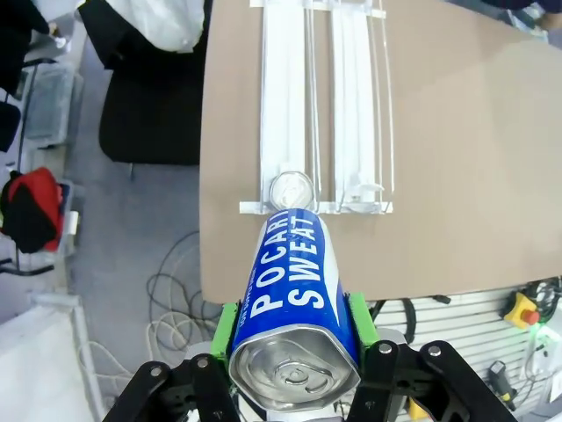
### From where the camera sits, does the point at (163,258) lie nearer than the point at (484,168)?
No

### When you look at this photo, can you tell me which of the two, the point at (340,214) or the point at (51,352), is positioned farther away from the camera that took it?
point at (51,352)

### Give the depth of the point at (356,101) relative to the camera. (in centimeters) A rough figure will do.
50

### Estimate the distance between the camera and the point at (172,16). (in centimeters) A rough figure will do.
73

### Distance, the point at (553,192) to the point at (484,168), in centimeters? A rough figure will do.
24

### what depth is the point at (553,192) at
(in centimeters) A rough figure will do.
54

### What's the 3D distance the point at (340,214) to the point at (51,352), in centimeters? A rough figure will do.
144

